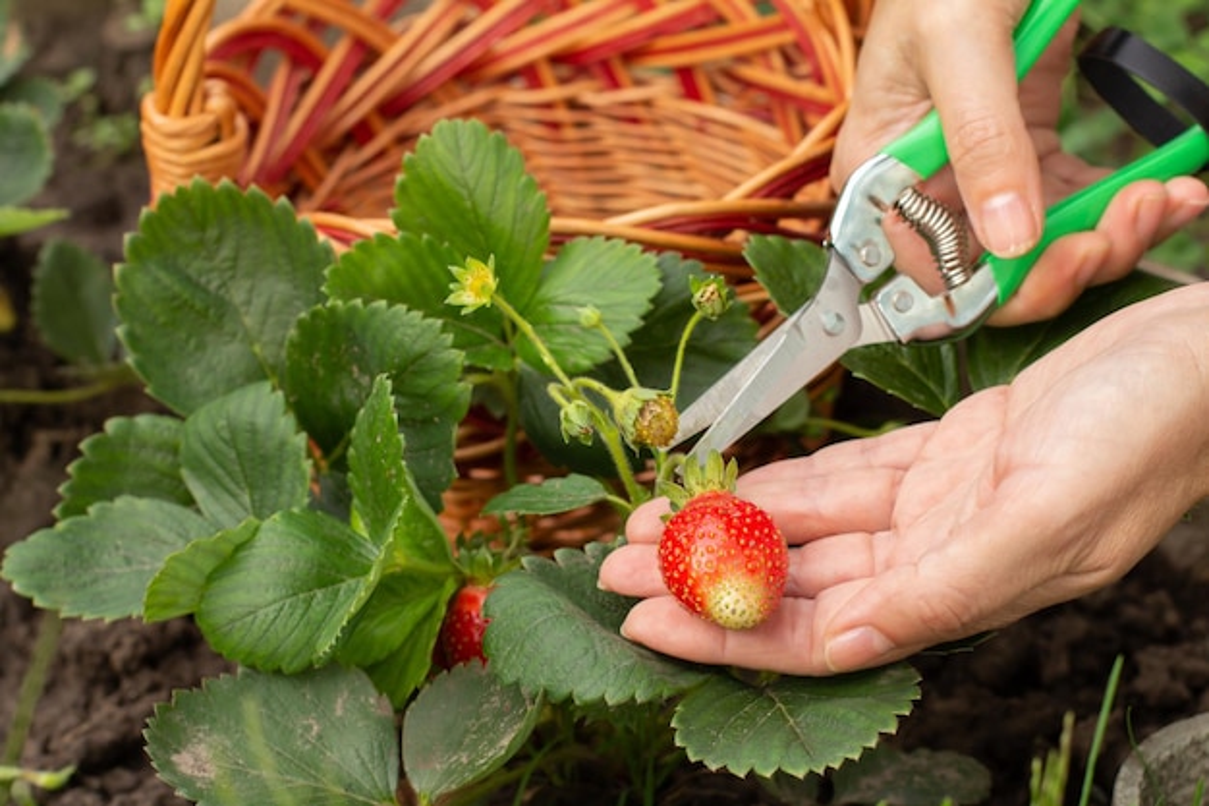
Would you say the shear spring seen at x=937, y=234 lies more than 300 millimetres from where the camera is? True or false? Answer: true
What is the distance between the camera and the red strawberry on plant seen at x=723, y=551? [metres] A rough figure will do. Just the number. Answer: 0.47
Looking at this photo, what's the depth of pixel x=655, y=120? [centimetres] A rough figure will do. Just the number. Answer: 75
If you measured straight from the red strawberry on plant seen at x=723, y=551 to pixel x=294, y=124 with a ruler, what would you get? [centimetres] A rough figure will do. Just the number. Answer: 29
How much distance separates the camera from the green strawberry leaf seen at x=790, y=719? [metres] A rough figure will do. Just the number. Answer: 0.48
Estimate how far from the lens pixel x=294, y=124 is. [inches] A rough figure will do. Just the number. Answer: 28
